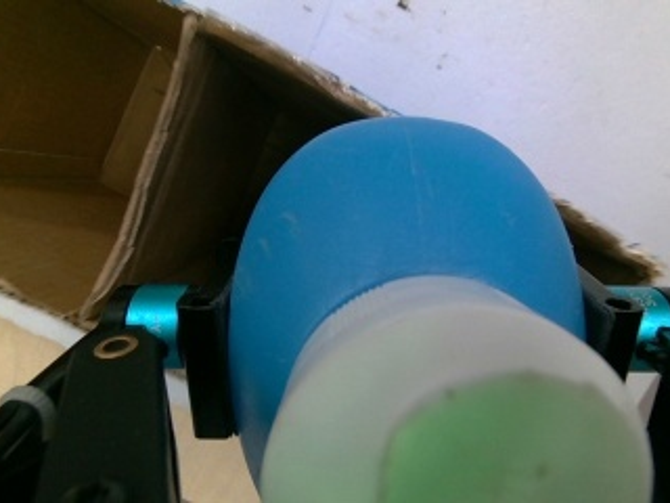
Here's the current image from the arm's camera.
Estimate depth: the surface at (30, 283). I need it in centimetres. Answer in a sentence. Seen from the camera, the surface at (30, 283) lies at a depth of 14.7 cm.
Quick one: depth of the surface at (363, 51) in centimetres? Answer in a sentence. The camera's distance to the surface at (363, 51) comes out to 27.9 cm.
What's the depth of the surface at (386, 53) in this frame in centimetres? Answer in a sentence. The distance between the lens and the surface at (386, 53) is 27.8 cm.
